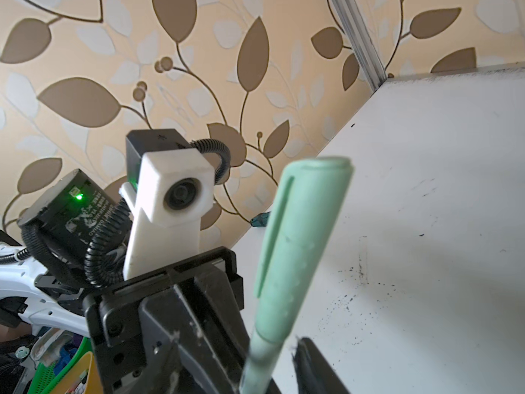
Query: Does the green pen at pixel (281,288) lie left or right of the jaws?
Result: right
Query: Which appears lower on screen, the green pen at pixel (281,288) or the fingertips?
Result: the fingertips
